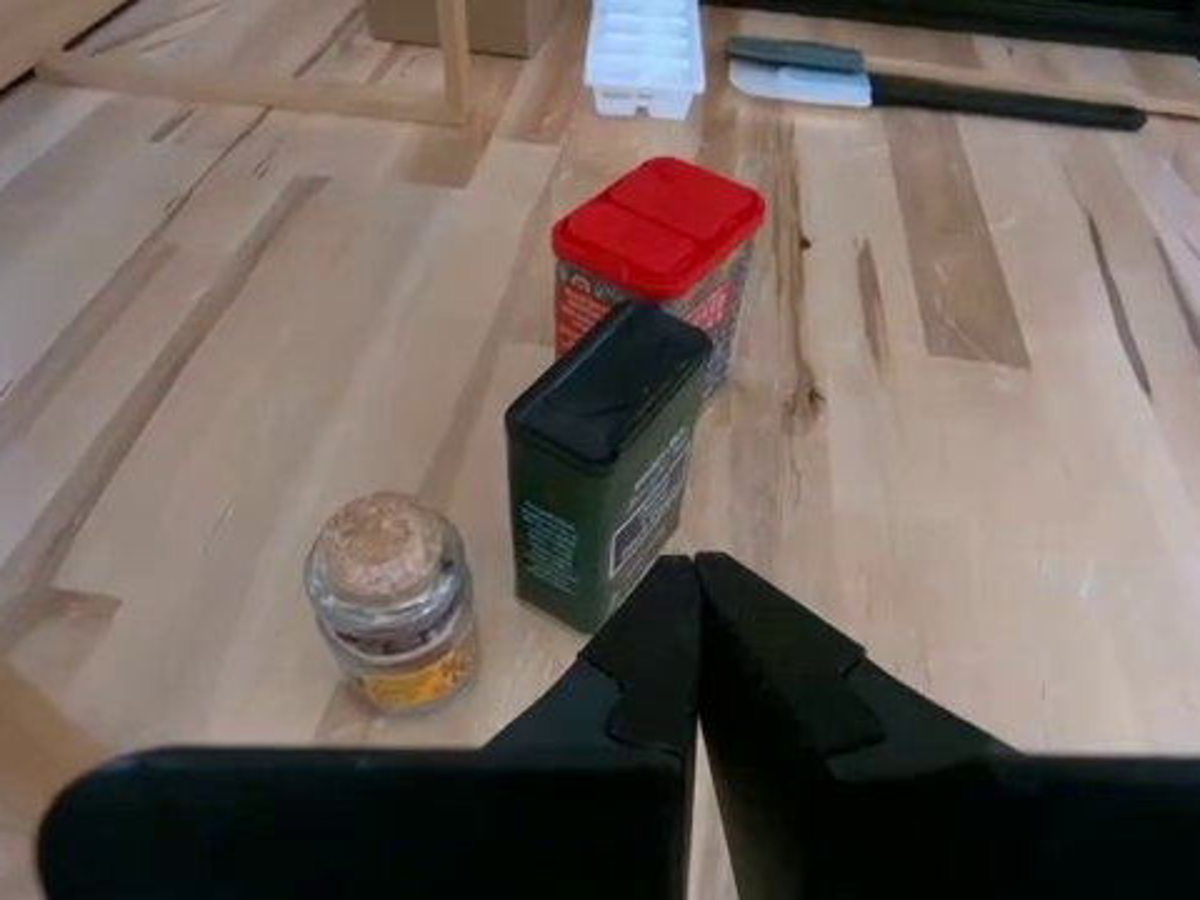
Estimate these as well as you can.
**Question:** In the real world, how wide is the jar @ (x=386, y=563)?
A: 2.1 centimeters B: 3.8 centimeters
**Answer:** B

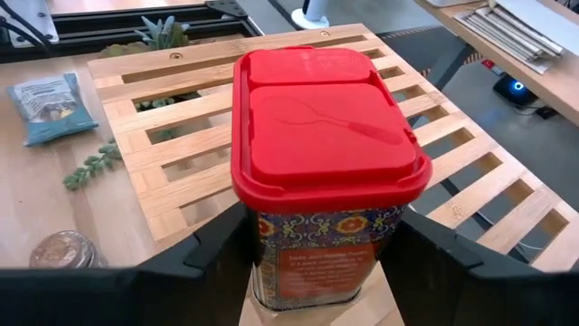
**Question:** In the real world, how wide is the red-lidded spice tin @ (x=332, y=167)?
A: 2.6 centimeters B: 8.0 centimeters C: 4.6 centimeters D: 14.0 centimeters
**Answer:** C

